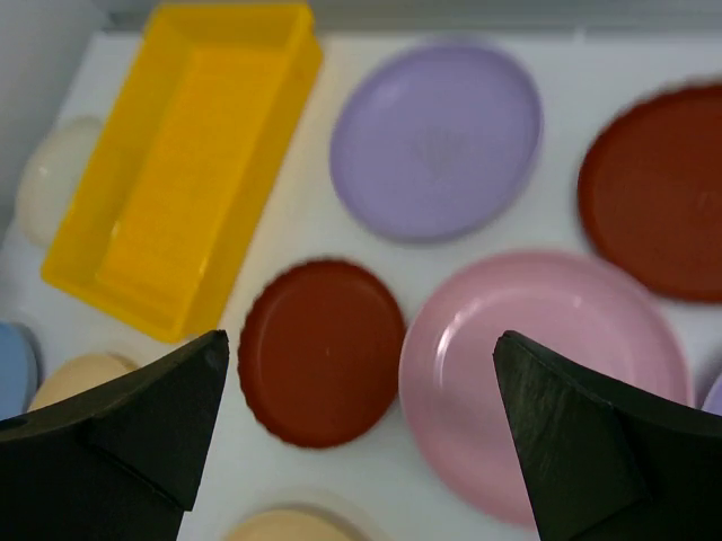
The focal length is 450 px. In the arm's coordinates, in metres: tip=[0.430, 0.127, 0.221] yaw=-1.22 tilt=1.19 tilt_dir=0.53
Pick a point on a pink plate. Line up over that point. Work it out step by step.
Pink plate: pixel (572, 303)
Where the gripper would land: (481, 379)
Gap right in the image: about 0.074 m
Gap up in the image: about 0.055 m
Image right, in the arm's axes = (cos(yaw), sin(yaw)) = (cos(-1.22), sin(-1.22)) = (0.344, -0.939)
Image up, in the arm's axes = (-sin(yaw), cos(yaw)) = (0.939, 0.344)
Move = gap right * image right + gap up * image up = 0.074 * (0.344, -0.939) + 0.055 * (0.939, 0.344) = (0.077, -0.051) m
Goal = tip + move = (0.430, 0.127) + (0.077, -0.051) = (0.507, 0.076) m
Distance to move = sqrt(0.077^2 + (-0.051)^2) = 0.092 m
Lined up before moving (within 0.02 m)? 0.092 >= 0.02, so no
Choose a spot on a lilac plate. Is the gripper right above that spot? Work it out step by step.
Lilac plate: pixel (434, 143)
Where the gripper would land: (481, 379)
Gap right in the image: about -0.026 m
Gap up in the image: about 0.221 m
Image right, in the arm's axes = (cos(yaw), sin(yaw)) = (cos(-1.22), sin(-1.22)) = (0.344, -0.939)
Image up, in the arm's axes = (-sin(yaw), cos(yaw)) = (0.939, 0.344)
Move = gap right * image right + gap up * image up = -0.026 * (0.344, -0.939) + 0.221 * (0.939, 0.344) = (0.199, 0.100) m
Goal = tip + move = (0.430, 0.127) + (0.199, 0.100) = (0.629, 0.227) m
Distance to move = sqrt(0.199^2 + 0.100^2) = 0.223 m
Lined up (within 0.02 m)? 0.223 >= 0.02, so no
